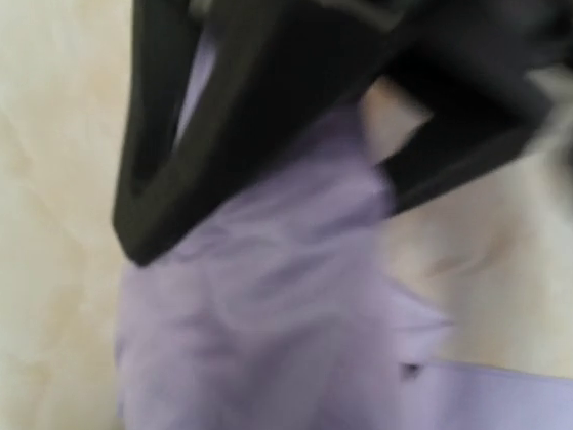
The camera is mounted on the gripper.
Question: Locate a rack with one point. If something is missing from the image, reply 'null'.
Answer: null

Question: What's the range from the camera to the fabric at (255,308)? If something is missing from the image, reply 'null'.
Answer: 93 millimetres

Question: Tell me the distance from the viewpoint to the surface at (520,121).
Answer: 97 millimetres

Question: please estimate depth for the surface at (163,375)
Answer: 95 millimetres

